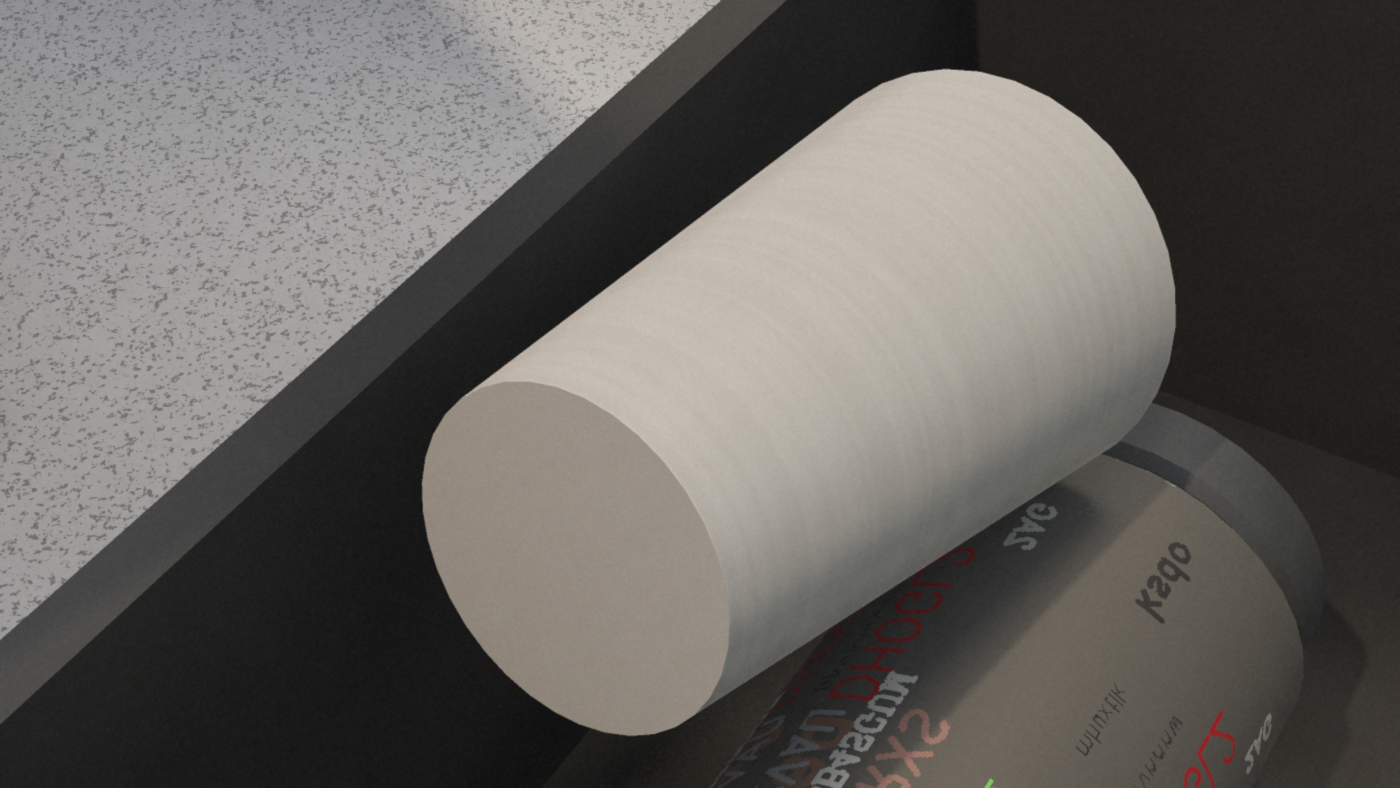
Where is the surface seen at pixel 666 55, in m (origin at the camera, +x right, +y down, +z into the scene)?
(-0.005, -0.055, 0.327)

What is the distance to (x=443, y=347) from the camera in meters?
0.285

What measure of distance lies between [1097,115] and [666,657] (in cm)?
20.1

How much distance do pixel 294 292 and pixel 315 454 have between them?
0.704ft

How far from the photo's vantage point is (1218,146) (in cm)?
39.0

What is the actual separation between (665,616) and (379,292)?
0.252m

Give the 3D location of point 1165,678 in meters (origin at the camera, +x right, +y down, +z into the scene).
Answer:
(0.069, 0.042, 0.300)

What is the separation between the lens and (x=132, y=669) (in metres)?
0.249

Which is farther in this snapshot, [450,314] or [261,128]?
[261,128]

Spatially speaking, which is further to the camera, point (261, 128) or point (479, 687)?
point (261, 128)

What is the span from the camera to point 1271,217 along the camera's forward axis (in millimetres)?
393

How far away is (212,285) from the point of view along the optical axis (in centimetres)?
47.7

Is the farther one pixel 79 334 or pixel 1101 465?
pixel 79 334

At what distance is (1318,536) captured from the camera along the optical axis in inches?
15.89

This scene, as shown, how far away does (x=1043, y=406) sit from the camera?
0.900ft

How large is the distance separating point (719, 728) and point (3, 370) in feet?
0.635

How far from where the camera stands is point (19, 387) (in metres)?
0.453
